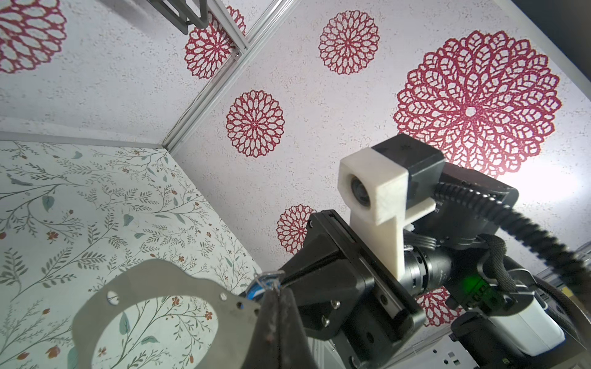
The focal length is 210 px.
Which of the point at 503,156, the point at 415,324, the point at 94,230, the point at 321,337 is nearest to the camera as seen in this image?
the point at 321,337

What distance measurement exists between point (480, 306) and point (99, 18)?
656 mm

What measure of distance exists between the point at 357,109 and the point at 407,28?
0.231 m

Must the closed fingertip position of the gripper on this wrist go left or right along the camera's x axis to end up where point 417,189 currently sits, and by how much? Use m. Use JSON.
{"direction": "right", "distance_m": 0.076}

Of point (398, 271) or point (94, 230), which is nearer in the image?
point (398, 271)

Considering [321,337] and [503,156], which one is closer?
[321,337]

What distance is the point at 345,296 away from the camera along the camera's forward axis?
13.6 centimetres

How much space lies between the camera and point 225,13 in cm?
50.3

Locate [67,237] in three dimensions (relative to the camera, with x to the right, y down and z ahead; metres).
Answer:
(-0.333, 0.082, 0.328)

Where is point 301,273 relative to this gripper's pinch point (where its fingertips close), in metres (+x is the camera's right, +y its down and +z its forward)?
(0.018, 0.010, 0.053)

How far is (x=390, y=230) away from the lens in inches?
4.97

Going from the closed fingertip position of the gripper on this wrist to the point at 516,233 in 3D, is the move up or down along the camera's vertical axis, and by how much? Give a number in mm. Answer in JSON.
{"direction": "up", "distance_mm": 29}

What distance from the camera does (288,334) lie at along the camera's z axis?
6.9 centimetres

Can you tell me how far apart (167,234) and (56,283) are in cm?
20.5

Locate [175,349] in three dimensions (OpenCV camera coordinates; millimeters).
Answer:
(-167, 259, 342)

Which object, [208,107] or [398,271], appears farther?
[208,107]

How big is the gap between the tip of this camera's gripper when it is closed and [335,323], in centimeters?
8.7

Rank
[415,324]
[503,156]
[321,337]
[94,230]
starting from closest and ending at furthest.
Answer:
[321,337]
[415,324]
[94,230]
[503,156]

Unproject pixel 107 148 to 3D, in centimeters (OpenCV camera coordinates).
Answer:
(-41.9, -7.8, 51.3)

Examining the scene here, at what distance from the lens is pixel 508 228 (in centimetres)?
9.5

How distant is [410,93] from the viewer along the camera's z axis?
1.934 feet

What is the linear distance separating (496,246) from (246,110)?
0.665 meters

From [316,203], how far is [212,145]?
0.415m

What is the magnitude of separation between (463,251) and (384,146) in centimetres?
16.3

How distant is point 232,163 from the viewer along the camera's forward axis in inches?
29.08

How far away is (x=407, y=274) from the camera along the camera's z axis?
0.173 m

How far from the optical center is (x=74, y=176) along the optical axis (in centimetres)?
40.2
